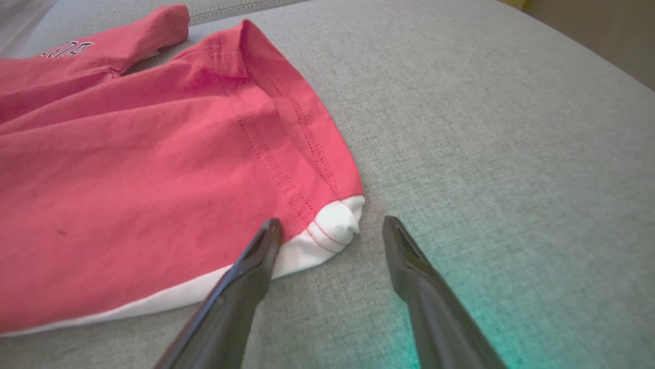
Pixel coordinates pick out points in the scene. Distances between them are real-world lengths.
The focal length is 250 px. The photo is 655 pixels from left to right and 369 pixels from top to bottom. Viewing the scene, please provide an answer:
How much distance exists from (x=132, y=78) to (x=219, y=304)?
135 millimetres

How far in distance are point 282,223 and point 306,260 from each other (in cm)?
1.8

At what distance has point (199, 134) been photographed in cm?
11.4

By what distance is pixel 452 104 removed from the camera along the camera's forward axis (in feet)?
0.464

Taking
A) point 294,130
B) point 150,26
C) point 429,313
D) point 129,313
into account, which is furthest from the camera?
point 150,26

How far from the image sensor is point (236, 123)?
0.115 metres

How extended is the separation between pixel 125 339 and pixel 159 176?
0.214 feet

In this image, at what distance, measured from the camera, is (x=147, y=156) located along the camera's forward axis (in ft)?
0.376

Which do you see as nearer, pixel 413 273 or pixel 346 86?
pixel 413 273

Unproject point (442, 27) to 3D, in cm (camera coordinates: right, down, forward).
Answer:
(9.1, -14.1, 19.6)

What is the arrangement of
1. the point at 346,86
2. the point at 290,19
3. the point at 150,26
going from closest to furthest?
the point at 346,86 < the point at 150,26 < the point at 290,19

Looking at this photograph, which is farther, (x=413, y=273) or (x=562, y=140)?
(x=562, y=140)

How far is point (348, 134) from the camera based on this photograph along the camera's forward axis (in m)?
0.132

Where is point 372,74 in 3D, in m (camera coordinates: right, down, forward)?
(0.028, -0.083, 0.160)

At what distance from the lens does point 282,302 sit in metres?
0.091

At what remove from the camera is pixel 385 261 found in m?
0.097

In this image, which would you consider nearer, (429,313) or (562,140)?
(429,313)

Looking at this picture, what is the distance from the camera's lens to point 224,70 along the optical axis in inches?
5.22

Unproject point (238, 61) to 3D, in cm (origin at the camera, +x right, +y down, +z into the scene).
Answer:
(-4.7, -7.6, 13.1)

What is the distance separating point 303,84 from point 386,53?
2.98 inches

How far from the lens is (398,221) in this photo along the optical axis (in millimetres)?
98
